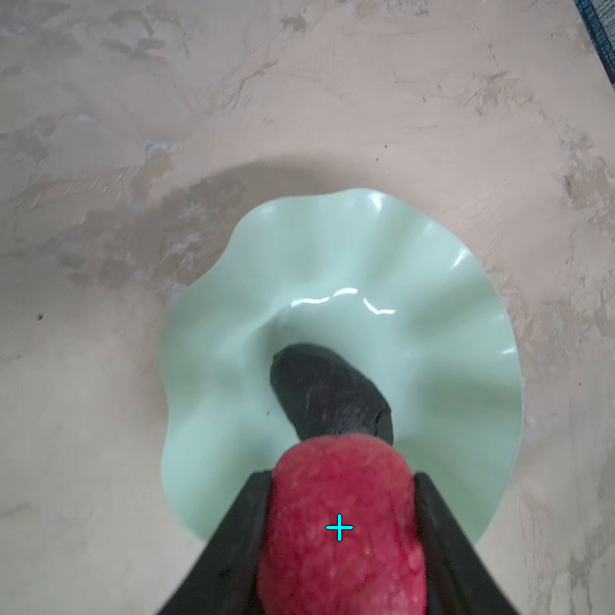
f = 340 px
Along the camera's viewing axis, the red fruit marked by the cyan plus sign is 7.6 cm out.
